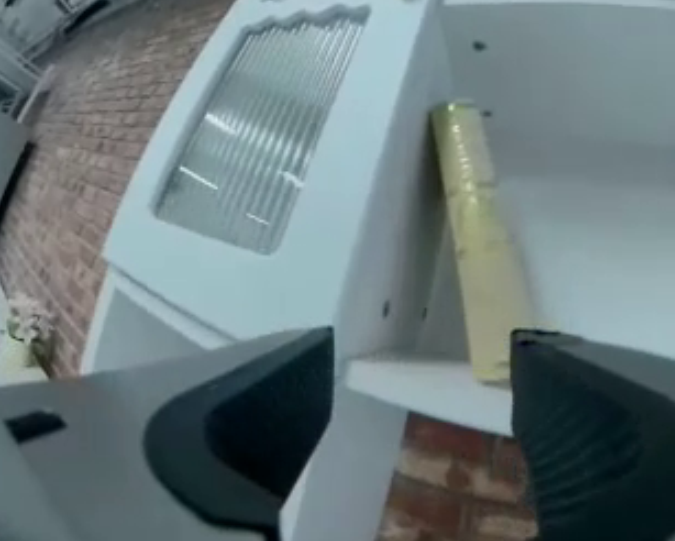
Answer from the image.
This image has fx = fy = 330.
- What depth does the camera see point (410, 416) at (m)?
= 0.485
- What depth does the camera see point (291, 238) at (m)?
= 0.231
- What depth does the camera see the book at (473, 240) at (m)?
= 0.227
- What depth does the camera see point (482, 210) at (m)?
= 0.228
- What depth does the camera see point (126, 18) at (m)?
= 1.584
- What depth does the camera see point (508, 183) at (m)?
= 0.399
